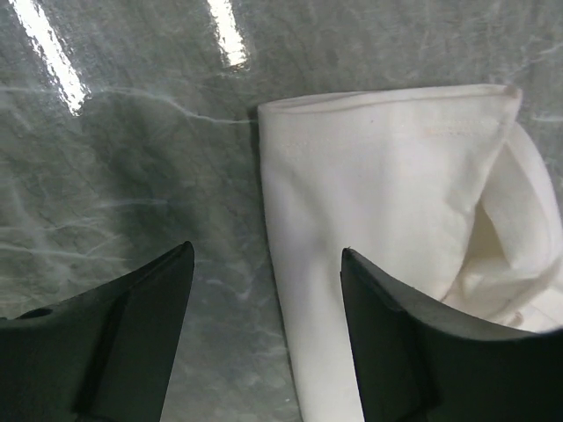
What's the depth to point <273, 51> (inches)? Round it. Leave out the unit. 5
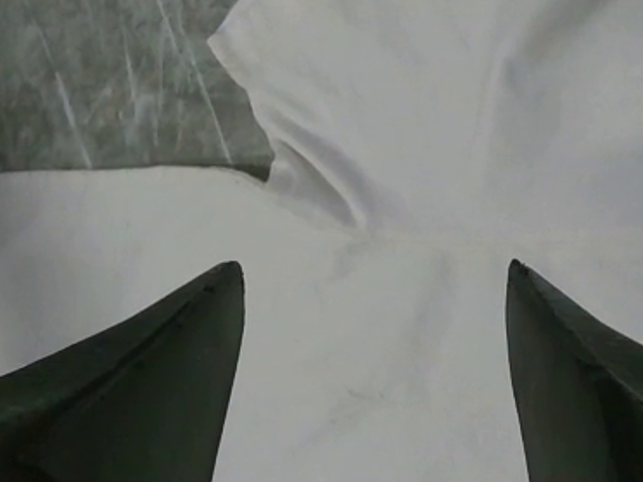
What's the depth to point <216, 284> (inches)? Round it. Leave out the unit. 5
